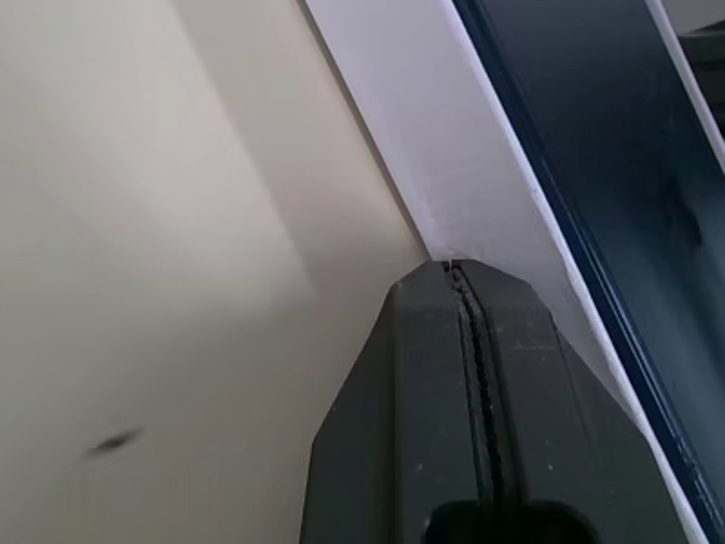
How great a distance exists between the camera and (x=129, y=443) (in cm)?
7.6

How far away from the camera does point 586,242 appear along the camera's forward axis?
9.8 cm

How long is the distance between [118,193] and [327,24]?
0.039 m

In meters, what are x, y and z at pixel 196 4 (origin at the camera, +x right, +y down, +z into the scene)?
(-0.023, -0.037, 0.096)

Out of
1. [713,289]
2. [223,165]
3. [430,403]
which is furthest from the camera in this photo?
[713,289]

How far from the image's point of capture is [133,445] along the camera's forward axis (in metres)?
0.076

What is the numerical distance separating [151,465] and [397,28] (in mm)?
62

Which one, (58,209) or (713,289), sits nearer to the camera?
(58,209)

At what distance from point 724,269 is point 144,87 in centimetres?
11.5

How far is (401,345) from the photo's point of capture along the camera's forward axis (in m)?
0.071

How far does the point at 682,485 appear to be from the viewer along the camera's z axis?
0.332 ft

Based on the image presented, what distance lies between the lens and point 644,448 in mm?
66

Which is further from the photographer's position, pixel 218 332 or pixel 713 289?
pixel 713 289

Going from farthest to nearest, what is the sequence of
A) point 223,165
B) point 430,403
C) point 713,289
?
point 713,289, point 223,165, point 430,403

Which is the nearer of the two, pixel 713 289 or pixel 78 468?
pixel 78 468

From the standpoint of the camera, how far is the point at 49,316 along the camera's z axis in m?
0.073

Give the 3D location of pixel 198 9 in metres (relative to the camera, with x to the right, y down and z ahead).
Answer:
(-0.023, -0.036, 0.096)

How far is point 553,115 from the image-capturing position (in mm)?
102

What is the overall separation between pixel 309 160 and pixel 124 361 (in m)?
0.039

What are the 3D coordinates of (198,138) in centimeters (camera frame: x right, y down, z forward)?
(-2.1, -1.7, 9.2)

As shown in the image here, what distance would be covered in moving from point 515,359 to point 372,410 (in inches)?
0.58

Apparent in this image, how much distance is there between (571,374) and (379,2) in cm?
5.6

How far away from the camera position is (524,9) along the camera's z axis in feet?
0.348
